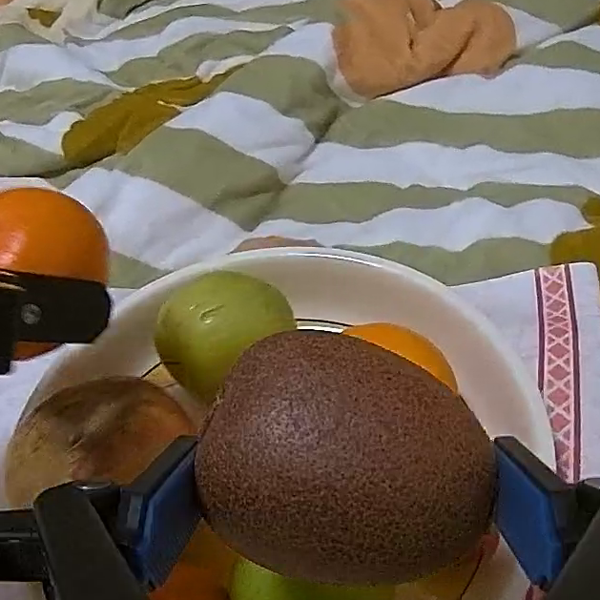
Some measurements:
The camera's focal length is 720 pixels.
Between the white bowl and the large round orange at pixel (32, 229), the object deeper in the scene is the white bowl.
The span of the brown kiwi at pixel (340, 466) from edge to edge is 55 mm.
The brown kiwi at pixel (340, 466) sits 116 mm from the camera.
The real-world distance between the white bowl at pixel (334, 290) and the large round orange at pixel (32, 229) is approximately 137 mm.
